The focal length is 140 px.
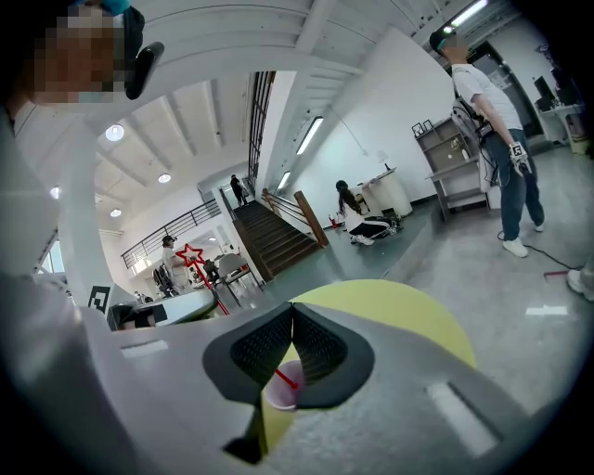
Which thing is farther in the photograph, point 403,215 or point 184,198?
point 184,198

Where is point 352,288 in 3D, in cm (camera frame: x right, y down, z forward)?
(18.7, 18.3, 42.0)

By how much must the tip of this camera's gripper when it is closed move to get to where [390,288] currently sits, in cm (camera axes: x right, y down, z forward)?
(26.6, 10.1, 21.5)

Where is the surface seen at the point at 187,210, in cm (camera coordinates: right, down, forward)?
(-509.7, -105.1, 558.9)

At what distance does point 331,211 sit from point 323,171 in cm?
127.9

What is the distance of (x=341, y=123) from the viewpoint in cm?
239.1

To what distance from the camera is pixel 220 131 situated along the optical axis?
5244 mm

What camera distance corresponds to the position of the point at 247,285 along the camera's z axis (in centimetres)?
278.9

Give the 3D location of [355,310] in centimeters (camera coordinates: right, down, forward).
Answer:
(16.4, 21.4, 33.6)

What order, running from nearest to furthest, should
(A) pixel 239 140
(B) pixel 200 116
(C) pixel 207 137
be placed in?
(B) pixel 200 116 → (C) pixel 207 137 → (A) pixel 239 140

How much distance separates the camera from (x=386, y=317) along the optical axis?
253mm

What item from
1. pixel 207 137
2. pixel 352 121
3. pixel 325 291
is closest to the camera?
pixel 325 291

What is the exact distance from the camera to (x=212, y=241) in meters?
6.09

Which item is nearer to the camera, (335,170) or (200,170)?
(335,170)

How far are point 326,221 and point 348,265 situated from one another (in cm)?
335.8

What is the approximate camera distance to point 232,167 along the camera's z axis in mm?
6520

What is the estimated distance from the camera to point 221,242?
5755 millimetres

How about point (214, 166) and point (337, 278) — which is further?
point (214, 166)

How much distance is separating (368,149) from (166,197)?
8.20 m

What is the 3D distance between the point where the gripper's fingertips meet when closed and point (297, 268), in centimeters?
236.0

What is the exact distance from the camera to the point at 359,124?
2088 mm

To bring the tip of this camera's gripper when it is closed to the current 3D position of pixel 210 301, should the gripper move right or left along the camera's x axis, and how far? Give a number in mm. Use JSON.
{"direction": "left", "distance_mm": 99}

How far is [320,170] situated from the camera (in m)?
3.72

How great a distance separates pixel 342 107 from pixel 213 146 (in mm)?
6726

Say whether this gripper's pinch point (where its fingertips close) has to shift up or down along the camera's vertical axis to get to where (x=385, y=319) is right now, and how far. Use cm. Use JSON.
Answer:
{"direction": "down", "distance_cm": 14.3}

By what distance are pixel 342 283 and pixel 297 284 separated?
1.43 metres

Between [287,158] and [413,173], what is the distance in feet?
10.76
